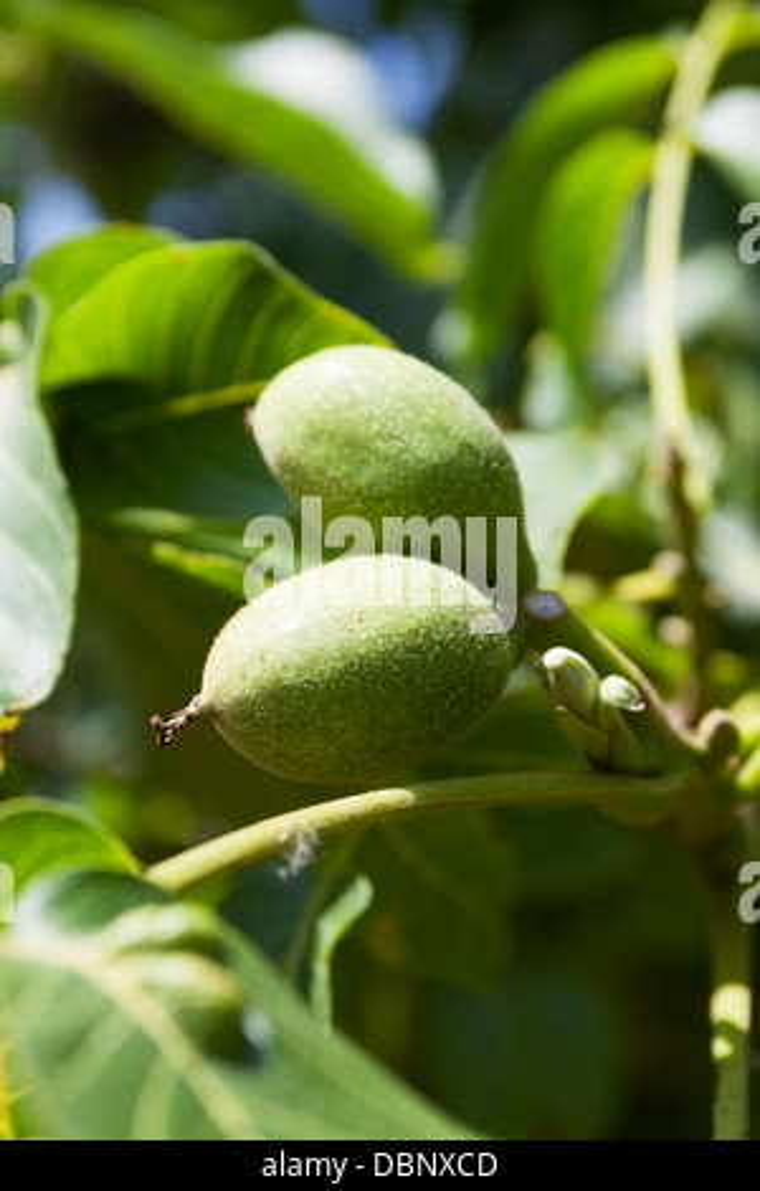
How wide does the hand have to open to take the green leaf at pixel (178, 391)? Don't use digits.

Five centimetres.

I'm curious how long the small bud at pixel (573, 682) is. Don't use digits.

One centimetre.

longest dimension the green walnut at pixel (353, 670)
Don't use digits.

Four centimetres.

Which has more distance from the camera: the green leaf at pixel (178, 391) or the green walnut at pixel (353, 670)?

The green leaf.

